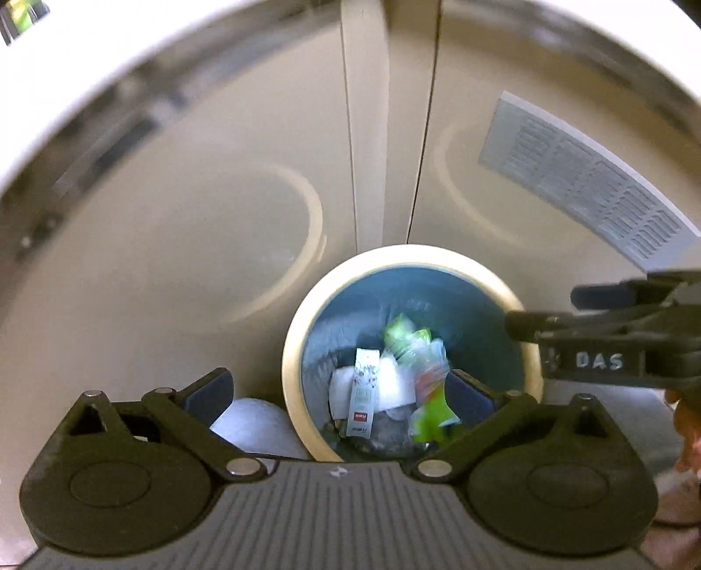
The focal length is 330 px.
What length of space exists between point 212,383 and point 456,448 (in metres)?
0.09

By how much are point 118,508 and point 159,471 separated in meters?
0.01

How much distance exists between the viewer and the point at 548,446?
0.06 meters

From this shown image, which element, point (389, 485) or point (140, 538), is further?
point (389, 485)

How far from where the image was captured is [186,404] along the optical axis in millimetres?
97

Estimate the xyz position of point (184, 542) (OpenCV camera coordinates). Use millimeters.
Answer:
(-25, 39, 37)

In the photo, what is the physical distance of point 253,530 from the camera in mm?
43

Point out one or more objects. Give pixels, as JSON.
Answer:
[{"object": "round bin", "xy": [294, 351]}, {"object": "red label", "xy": [364, 395]}]

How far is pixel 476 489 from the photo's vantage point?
5.1cm

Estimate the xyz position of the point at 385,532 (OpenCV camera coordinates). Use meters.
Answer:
(0.007, 0.038, 0.043)

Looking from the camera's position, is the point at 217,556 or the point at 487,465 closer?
the point at 217,556

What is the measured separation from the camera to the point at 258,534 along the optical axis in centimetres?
4.2

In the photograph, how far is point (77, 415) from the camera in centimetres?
6.8

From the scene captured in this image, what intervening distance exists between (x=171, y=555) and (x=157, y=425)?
0.159 feet

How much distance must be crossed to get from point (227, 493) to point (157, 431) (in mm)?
41

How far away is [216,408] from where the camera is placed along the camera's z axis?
0.396 feet

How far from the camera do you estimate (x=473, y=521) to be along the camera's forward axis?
4.4cm
